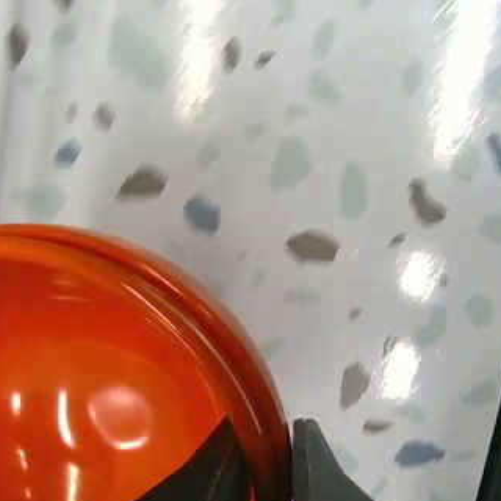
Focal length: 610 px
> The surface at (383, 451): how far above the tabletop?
The surface at (383, 451) is 0.0 cm above the tabletop.
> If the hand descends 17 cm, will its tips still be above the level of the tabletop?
No.
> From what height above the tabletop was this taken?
The camera is 24.3 cm above the tabletop.
